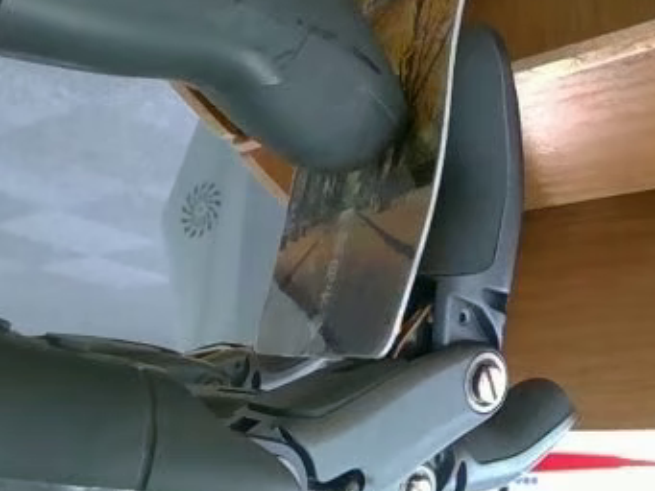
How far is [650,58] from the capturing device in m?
0.182

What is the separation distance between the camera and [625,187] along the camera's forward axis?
219mm

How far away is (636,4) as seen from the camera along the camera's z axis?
4.82 inches

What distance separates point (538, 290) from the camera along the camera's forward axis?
0.230 meters

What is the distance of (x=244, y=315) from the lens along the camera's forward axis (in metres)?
1.216
